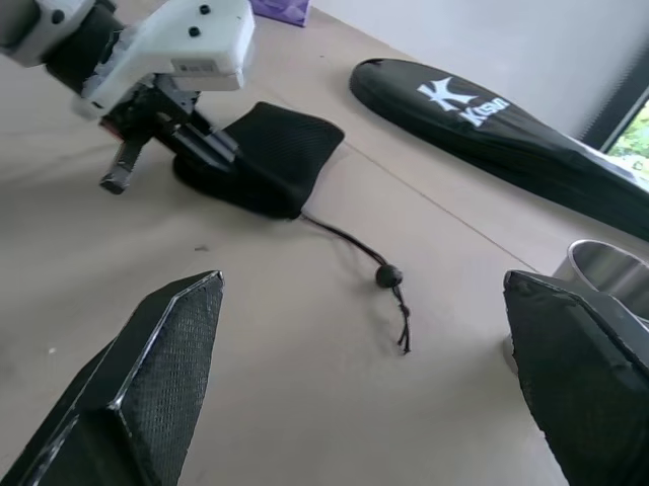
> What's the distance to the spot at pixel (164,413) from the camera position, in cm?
The spot at pixel (164,413) sits about 6.8 cm away.
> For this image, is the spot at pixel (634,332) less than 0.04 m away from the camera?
No
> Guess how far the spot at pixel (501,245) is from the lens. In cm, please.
Estimated at 33.8 cm.
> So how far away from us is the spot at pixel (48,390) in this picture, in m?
That's 0.168 m.
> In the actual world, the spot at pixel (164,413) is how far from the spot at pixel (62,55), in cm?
About 23.3 cm.
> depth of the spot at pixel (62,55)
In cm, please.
Roughly 21.8 cm from the viewpoint.
